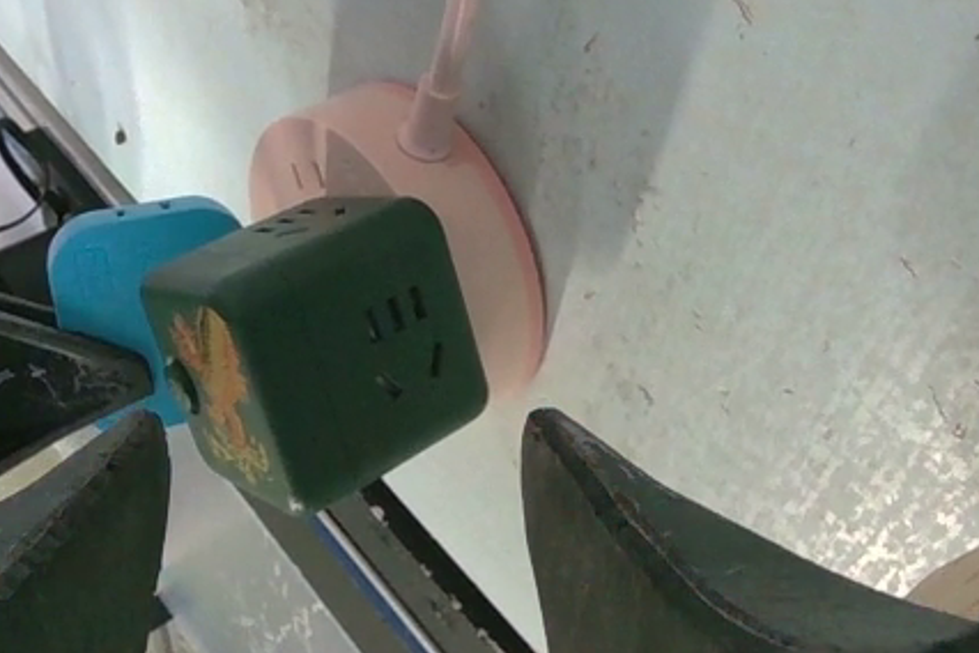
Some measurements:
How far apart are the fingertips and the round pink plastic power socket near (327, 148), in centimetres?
approximately 12.3 centimetres
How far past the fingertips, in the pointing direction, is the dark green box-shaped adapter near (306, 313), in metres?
approximately 0.050 metres
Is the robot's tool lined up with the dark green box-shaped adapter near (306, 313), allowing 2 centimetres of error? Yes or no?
no
